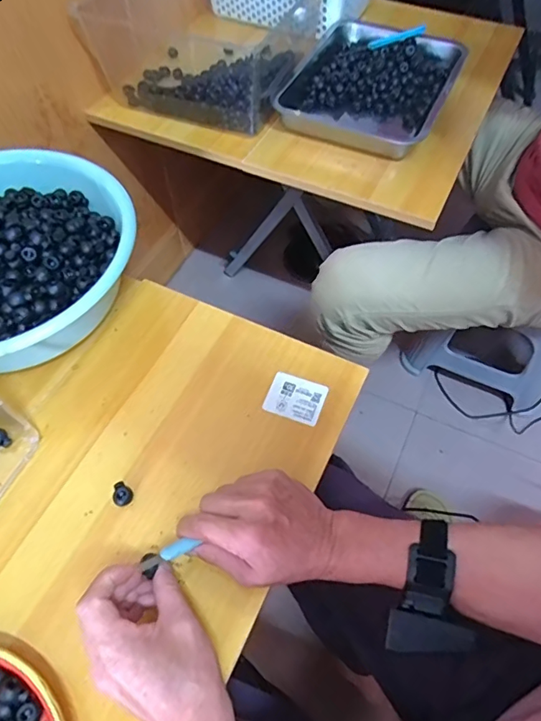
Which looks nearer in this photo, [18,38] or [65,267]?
[65,267]

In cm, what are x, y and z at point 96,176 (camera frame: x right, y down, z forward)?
(-19.8, -21.0, 56.8)

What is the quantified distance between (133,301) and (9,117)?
33.9cm

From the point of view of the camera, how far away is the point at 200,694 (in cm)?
33.6

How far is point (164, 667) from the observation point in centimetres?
33.5

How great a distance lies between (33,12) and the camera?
0.668 m

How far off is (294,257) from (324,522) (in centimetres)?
86.3

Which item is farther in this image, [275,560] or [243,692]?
[243,692]

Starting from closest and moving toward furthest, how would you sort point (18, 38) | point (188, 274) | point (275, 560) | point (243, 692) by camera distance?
point (275, 560)
point (243, 692)
point (18, 38)
point (188, 274)

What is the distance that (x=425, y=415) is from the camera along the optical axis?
1.024 metres

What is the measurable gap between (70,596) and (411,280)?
508mm

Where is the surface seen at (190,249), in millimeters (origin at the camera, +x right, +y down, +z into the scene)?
(-197, -275, 1229)

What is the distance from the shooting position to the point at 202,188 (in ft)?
3.480

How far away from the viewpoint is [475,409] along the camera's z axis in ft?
3.321

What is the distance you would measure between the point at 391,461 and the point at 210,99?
0.718 metres

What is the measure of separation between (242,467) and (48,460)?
189 millimetres

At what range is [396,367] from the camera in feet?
3.476

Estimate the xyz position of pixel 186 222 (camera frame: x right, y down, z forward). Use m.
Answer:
(-0.195, -0.322, 1.153)

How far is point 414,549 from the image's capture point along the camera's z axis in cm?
39.1

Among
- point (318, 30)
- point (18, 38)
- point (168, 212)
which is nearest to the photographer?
point (18, 38)

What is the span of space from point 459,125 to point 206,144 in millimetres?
399

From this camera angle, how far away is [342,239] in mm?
1260
